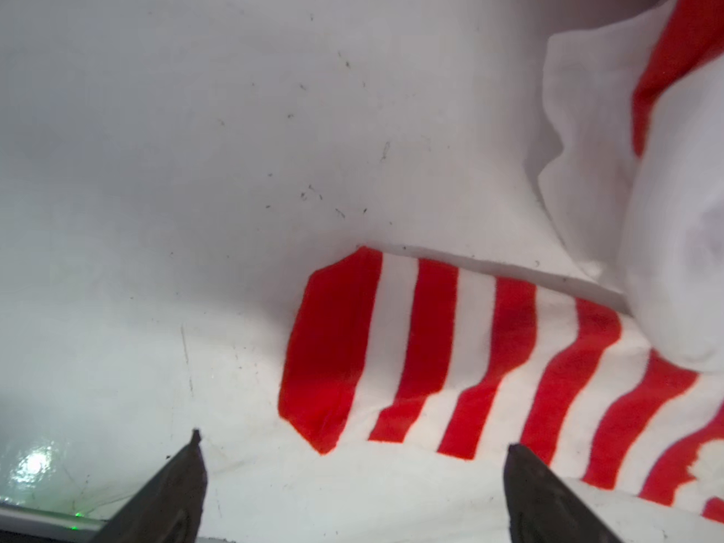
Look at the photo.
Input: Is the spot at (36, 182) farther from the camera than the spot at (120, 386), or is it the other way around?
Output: The spot at (120, 386)
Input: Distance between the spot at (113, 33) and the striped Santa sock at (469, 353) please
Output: 15.7 cm
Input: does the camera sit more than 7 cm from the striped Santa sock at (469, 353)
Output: Yep
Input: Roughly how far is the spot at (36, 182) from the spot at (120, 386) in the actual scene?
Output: 7.8 cm
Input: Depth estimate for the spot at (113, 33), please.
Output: 11.9 cm
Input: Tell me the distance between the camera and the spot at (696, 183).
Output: 8.1 cm
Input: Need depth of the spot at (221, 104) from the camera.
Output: 12.5 cm
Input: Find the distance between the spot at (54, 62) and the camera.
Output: 12.0 cm
